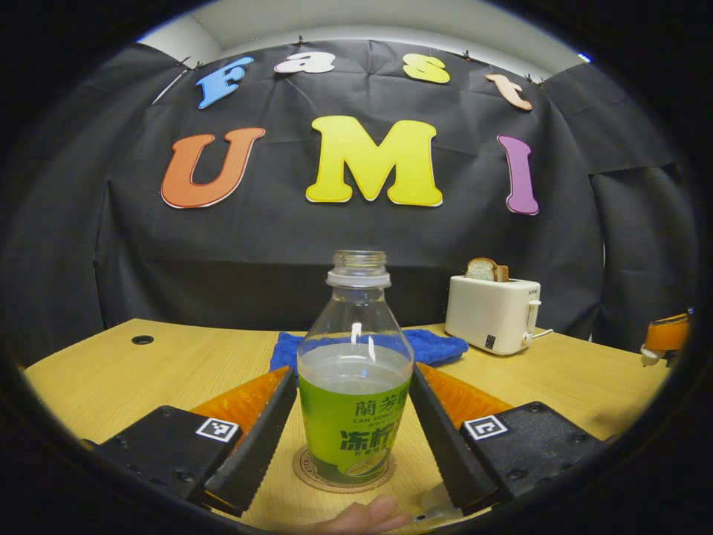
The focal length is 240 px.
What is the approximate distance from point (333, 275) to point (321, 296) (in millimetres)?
382

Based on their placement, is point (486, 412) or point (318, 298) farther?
point (318, 298)

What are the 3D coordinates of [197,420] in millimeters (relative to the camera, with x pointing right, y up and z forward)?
(-64, -70, 60)

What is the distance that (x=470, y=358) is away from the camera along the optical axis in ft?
1.14

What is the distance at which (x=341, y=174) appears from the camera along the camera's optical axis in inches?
19.06

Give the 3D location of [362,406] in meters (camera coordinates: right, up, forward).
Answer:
(0.003, -0.073, 0.093)

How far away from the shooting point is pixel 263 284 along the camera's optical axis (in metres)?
0.47

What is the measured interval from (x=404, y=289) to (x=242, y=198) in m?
0.43

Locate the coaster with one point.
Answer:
(341,487)

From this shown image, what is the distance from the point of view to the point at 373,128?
0.49 metres

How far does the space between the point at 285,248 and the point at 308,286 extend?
3.94 inches

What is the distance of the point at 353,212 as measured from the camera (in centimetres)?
48.8

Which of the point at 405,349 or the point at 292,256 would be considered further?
the point at 292,256

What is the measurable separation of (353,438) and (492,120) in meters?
0.92

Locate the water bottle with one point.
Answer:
(354, 400)

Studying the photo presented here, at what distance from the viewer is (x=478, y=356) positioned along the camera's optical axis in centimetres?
35.4

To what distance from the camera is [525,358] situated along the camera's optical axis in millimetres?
321

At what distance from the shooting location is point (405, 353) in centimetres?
11.1

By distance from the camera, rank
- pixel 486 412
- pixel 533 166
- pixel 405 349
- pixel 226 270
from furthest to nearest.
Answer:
pixel 533 166
pixel 226 270
pixel 405 349
pixel 486 412
